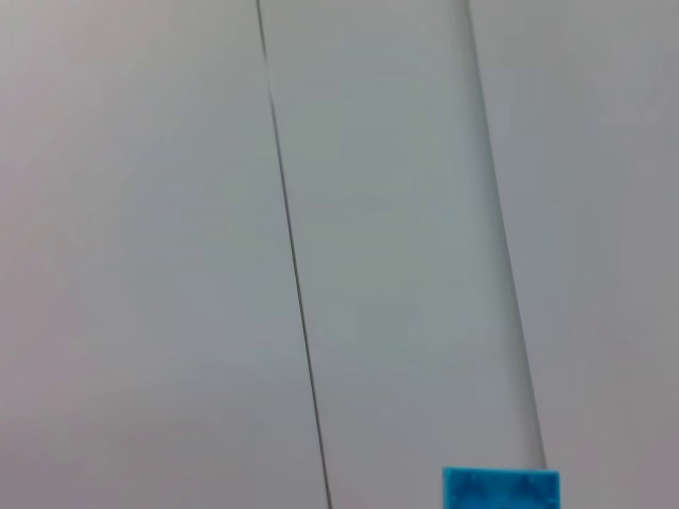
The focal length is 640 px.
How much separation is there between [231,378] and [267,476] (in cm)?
13.0

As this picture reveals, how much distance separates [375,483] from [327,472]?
64 millimetres

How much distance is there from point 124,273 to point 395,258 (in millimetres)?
341

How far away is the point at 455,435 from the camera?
85.5 cm

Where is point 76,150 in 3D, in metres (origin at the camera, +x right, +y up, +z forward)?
(-0.323, 0.128, 0.776)

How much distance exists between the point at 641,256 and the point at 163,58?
593 millimetres

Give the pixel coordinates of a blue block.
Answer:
(499, 489)

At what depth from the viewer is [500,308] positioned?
0.874 m

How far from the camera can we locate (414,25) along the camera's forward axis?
0.847m

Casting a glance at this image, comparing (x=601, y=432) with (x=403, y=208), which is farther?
(x=403, y=208)

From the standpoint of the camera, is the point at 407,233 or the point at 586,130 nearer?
the point at 586,130

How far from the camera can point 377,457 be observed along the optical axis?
0.831 m

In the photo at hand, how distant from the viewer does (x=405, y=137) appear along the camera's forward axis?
0.843m

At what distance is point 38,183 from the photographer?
2.515ft

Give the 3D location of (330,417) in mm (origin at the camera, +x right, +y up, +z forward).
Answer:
(-20, -205, 821)

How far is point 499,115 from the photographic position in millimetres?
774

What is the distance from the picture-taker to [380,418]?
834 millimetres
